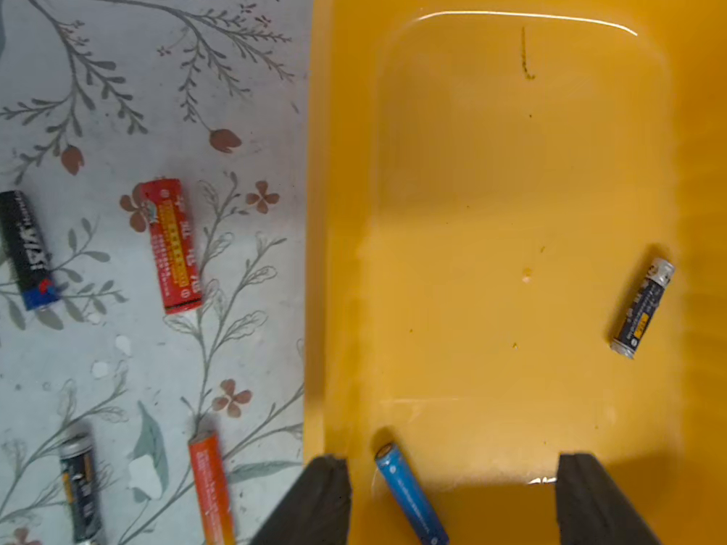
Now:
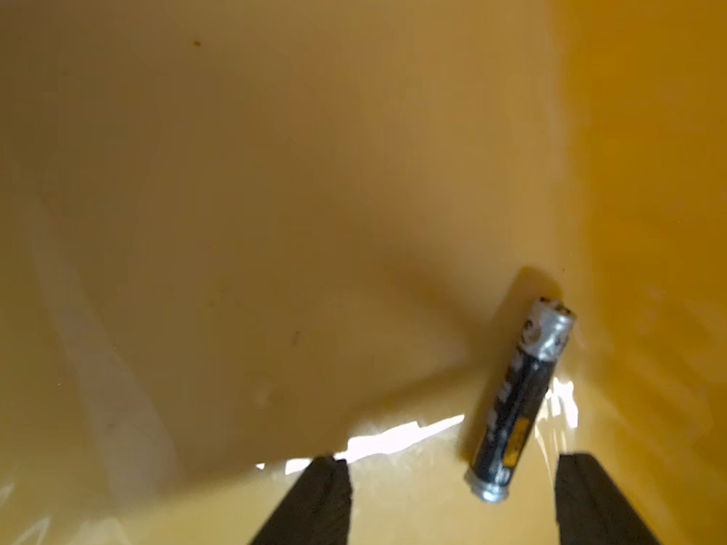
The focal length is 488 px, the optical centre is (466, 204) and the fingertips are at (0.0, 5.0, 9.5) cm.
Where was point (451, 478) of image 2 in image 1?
[607, 334]
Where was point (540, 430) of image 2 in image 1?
[653, 323]
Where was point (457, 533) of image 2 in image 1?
[603, 371]
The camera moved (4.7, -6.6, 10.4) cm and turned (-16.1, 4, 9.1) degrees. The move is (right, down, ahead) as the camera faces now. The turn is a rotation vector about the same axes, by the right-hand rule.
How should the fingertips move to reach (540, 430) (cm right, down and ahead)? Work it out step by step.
Same point in image 1: (653, 323)
Lens distortion: small
Corrected for the turn = (653, 323) rotated by (16.1, -4, -9.1) degrees = (617, 156)
Disparity in y = 156 − 430 = -274 px
Pixels from centre = 156 − 204 = -48 px
Depth = (focal length × move down − pixels from centre × move ahead) / disparity = (488 × (-6.6) − (-48) × 10.4) / (-274) = (-3220.8 − (-499.2)) / (-274) = -2721.6 / (-274) = 9.9 cm
Right of the camera ≈ 1.5 cm
Down from the camera ≈ 4.3 cm
Offset = (right, down, depth) − fingertips = (1.5, 4.3, 9.9) − (0.0, 5.0, 9.5) = (1.5, -0.7, 0.4) cm
Between the fingers? maybe
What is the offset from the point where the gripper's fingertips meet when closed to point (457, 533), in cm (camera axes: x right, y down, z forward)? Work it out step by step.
Same point in image 1: (603, 371)
Lens distortion: small
Corrected for the turn = (603, 371) rotated by (16.1, -4, -9.1) degrees = (574, 207)
Disparity in y = 207 − 533 = -326 px
Pixels from centre = 207 − 204 = 3 px
Depth = (focal length × move down − pixels from centre × move ahead) / disparity = (488 × (-6.6) − 3 × 10.4) / (-326) = (-3220.8 − 31.2) / (-326) = -3252 / (-326) = 10.0 cm
Right of the camera ≈ -0.2 cm
Down from the camera ≈ 6.3 cm
Offset = (right, down, depth) − fingertips = (-0.2, 6.3, 10.0) − (0.0, 5.0, 9.5) = (-0.2, 1.3, 0.5) cm
Between the fingers? maybe
